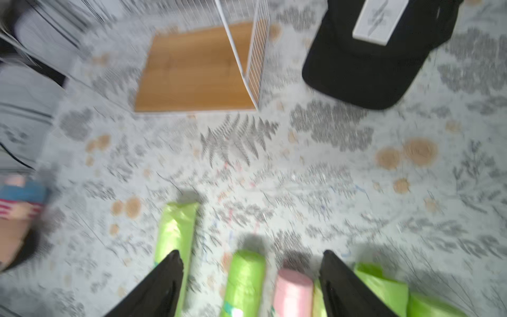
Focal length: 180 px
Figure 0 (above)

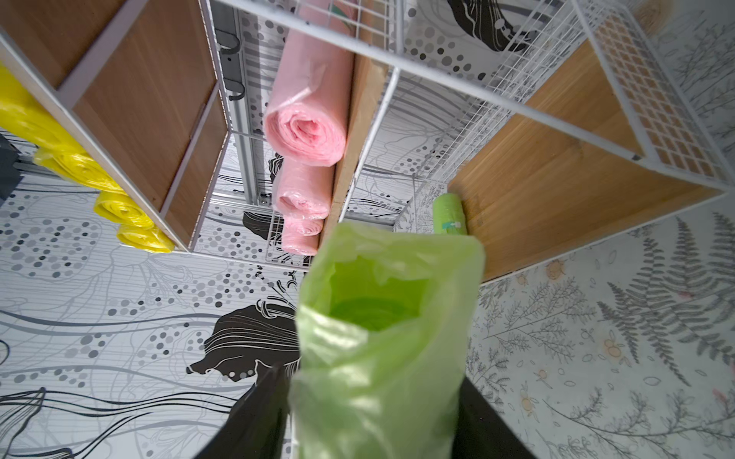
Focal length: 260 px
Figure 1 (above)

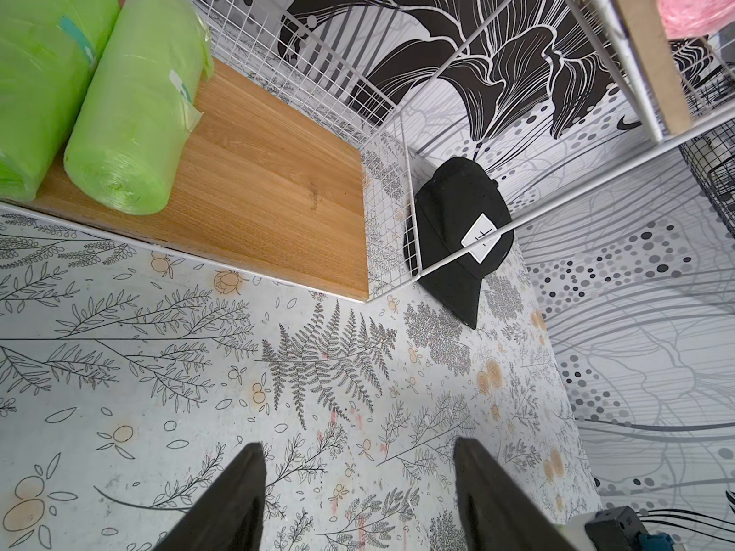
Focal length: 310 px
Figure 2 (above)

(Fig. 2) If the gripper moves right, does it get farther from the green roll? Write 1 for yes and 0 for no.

1

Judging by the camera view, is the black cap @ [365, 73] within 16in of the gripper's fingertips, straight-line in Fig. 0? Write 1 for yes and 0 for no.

1

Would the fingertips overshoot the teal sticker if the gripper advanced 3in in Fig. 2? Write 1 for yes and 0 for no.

0

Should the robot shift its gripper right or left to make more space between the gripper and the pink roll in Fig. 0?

Left

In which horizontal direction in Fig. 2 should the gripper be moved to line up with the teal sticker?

Left

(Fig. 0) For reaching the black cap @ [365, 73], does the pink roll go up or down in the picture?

Up

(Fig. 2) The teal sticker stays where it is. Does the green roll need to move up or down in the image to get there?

Up

